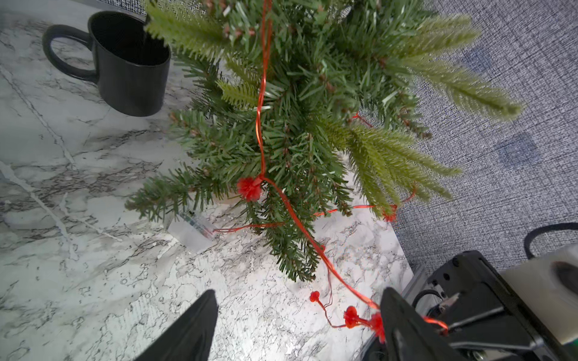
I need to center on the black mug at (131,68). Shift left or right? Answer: left
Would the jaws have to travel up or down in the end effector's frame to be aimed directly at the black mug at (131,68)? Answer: up
